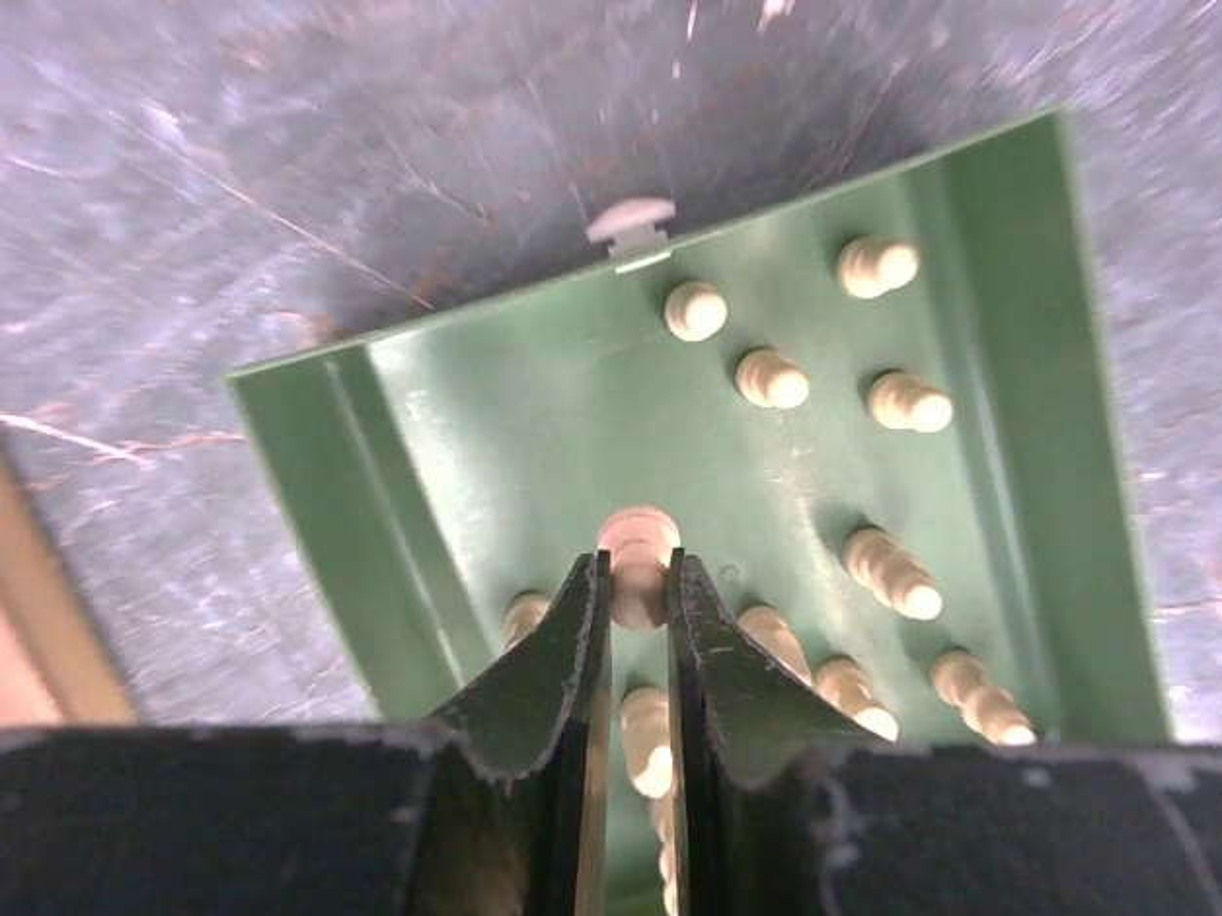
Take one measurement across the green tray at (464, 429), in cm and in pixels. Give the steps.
Physical size ≈ 18.7 cm
Opposite edges: (309, 566), (1112, 425)
Size in the image = √((1112 - 309)² + (566 - 425)²) = 815 px
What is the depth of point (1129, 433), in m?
0.256
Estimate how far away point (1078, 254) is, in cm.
18.5
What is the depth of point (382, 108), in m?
0.218
